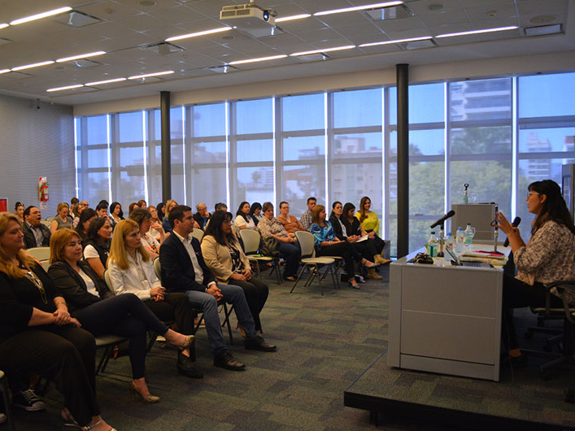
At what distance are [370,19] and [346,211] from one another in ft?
9.82

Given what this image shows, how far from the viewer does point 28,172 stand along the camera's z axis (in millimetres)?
12611

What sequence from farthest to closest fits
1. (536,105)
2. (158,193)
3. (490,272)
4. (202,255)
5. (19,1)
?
(158,193) > (536,105) > (19,1) > (202,255) > (490,272)

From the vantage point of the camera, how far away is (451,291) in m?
3.33

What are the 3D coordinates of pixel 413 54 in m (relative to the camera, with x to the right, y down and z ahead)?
(2.31, -2.95, 9.09)

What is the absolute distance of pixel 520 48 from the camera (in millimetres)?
8704

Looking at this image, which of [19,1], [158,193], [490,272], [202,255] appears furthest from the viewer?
[158,193]

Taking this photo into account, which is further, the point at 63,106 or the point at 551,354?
the point at 63,106

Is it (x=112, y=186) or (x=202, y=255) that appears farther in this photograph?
(x=112, y=186)

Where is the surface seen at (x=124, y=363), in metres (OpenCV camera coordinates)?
(-1.37, 1.25, 4.06)

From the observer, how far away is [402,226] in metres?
9.98

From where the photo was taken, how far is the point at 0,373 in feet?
8.31

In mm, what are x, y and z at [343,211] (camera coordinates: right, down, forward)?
(943, -62, 8306)

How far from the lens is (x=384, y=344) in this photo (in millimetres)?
4656

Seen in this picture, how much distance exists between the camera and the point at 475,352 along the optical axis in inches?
129

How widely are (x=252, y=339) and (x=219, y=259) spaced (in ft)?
2.64

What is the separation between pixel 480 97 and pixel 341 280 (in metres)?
4.86

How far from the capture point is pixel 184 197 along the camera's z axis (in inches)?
509

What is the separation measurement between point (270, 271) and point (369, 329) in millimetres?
4067

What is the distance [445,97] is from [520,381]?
25.7 feet

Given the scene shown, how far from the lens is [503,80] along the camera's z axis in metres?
9.66

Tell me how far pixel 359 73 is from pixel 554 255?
757 centimetres
